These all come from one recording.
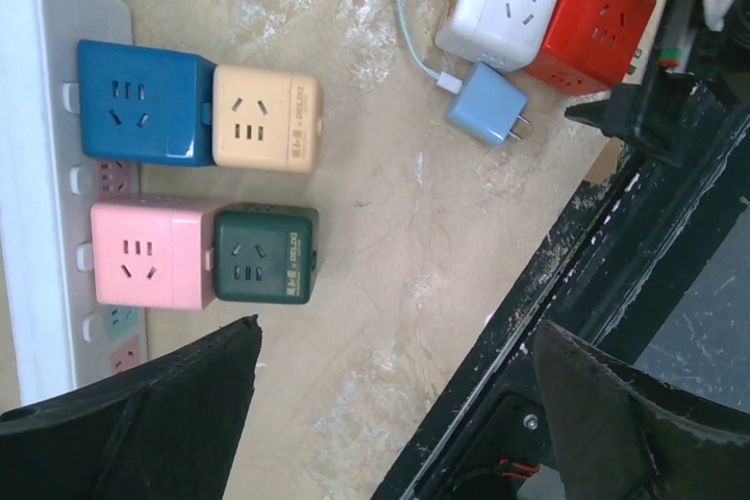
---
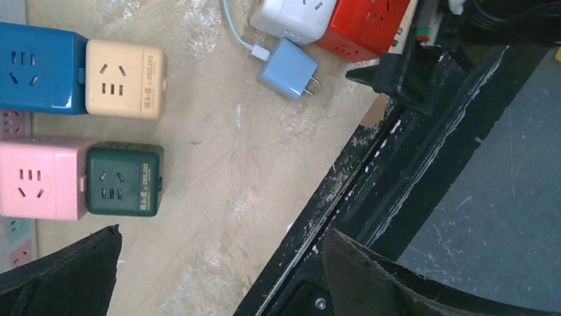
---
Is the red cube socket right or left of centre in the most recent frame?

Right.

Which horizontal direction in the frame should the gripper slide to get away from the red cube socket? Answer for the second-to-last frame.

Left.

